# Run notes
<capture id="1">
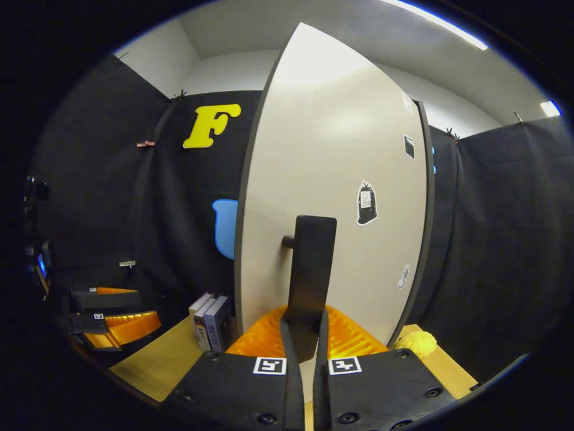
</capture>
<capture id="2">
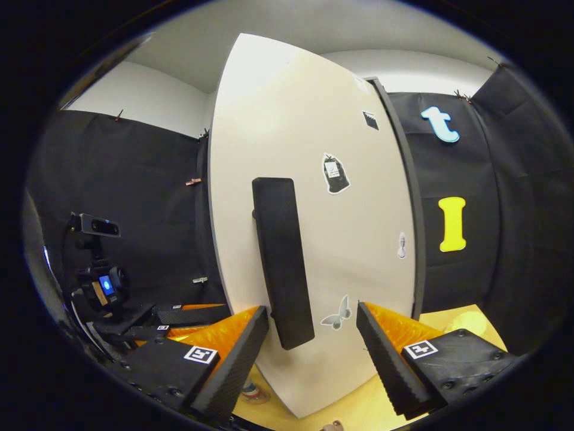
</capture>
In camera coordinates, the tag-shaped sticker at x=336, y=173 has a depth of 7.6 in.
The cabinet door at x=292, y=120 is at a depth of 6.7 in.
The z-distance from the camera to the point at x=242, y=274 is 5.0 in.
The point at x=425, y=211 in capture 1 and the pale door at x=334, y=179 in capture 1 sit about 9.8 in from each other.
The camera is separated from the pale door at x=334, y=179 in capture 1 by 6.8 in.
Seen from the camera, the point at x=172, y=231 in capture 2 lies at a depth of 36.6 in.
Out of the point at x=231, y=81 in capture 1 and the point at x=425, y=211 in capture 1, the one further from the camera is the point at x=231, y=81 in capture 1.
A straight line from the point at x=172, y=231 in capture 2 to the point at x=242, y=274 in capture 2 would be 39.8 in long.
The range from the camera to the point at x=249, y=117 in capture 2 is 5.6 in.
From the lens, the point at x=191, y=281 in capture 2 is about 36.5 in away.
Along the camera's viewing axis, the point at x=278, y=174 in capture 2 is 6.0 in out.
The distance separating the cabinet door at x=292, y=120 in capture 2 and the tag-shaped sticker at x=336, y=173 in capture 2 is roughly 3.1 in.
